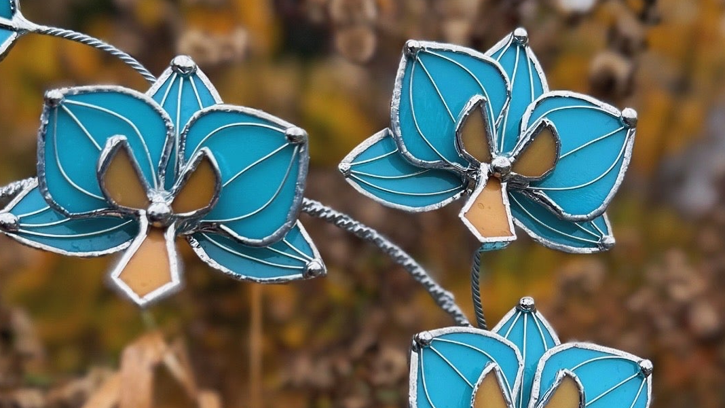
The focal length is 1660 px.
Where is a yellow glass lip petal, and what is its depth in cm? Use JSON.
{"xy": [149, 266], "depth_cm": 44.3}
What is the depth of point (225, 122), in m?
0.452
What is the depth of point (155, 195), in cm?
45.0
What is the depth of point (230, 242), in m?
0.462
